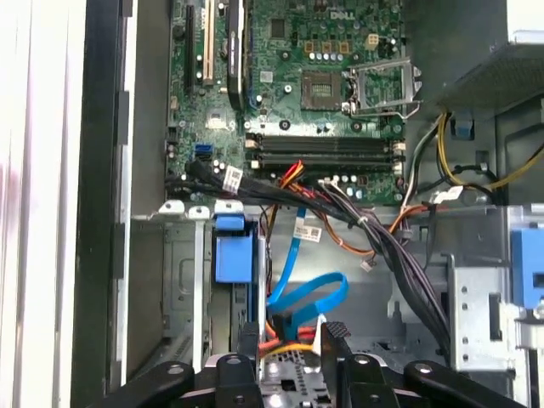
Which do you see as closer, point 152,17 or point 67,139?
point 152,17

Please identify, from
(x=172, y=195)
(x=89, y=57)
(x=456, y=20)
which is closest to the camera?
(x=89, y=57)

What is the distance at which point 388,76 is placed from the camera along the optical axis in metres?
0.35

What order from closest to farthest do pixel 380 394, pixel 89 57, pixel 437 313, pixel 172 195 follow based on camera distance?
pixel 380 394 < pixel 89 57 < pixel 437 313 < pixel 172 195

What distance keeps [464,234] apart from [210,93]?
26.7 centimetres

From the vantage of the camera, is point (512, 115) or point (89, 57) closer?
point (89, 57)

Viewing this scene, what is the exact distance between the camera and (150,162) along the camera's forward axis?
27.6 cm

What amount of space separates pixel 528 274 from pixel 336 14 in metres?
0.30

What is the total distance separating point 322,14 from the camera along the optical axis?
1.173ft

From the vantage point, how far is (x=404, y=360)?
308 mm

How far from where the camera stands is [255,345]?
12.9 centimetres

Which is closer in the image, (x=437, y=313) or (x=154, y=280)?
(x=437, y=313)

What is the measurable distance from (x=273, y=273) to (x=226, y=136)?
0.15 meters

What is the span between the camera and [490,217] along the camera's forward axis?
0.22 meters

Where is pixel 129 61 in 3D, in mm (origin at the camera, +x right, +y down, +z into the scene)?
(-82, -85, 195)

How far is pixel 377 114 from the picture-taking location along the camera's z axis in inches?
13.41

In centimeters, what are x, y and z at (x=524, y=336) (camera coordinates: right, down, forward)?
(15.2, 7.7, 19.9)

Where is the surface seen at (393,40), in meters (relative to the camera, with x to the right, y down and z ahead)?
(0.129, -0.174, 0.348)

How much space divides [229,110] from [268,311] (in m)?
0.21

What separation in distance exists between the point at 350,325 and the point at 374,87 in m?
0.25

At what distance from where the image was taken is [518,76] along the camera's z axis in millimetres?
263

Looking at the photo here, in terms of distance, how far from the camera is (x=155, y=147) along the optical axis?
0.967 ft

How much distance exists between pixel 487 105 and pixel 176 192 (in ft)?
1.03
